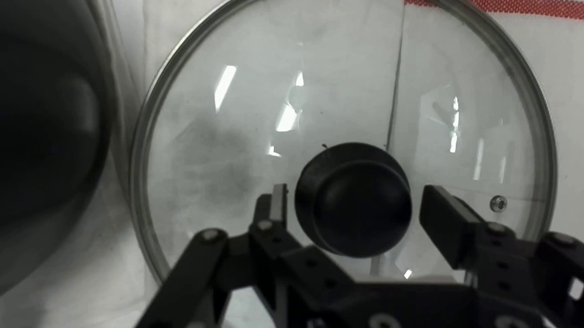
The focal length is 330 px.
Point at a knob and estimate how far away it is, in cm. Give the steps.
Position in the image: (361, 209)
Edge pixels: (294, 200), (411, 200)
Size in pixels = 411 - 294 = 117 px
Physical size ≈ 5.7 cm
Depth = focal length * physical size / size in pixels = 330 * 5.7 / 117 = 16.1 cm
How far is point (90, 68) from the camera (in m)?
0.172
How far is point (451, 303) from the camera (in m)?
0.089
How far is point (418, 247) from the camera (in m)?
0.212
